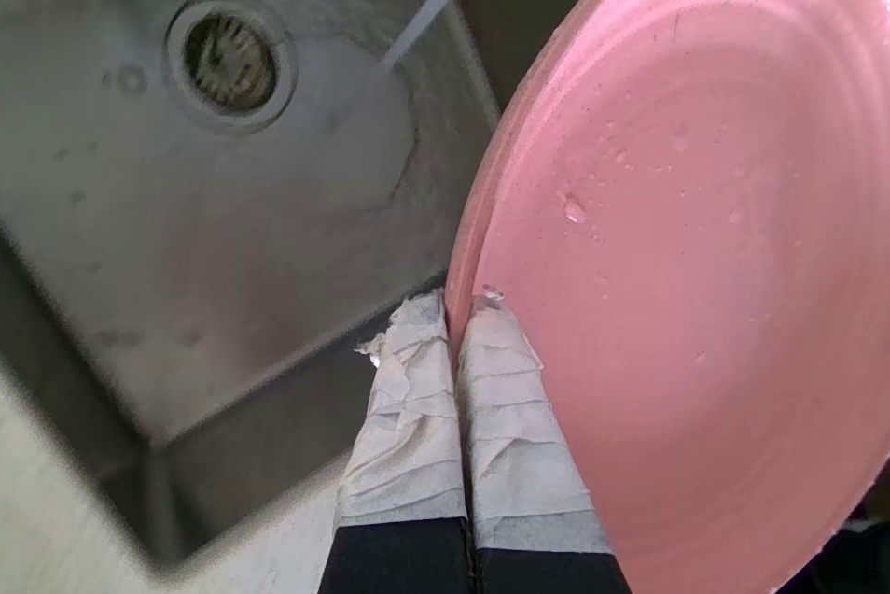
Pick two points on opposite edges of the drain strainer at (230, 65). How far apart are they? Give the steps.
True size ≈ 11.3 cm
Endpoints: (168, 65), (293, 65)
Size in the image = 293 - 168 = 125 px
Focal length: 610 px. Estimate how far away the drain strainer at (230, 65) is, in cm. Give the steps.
Distance from the camera = focal length × true size / size in the image = 610 × 11.3 / 125 = 55.1 cm
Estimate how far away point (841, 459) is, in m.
0.196
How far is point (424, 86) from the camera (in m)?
0.626
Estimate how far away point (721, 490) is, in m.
0.199
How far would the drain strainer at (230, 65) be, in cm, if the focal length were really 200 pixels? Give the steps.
Distance from the camera = focal length × true size / size in the image = 200 × 11.3 / 125 = 18.1 cm
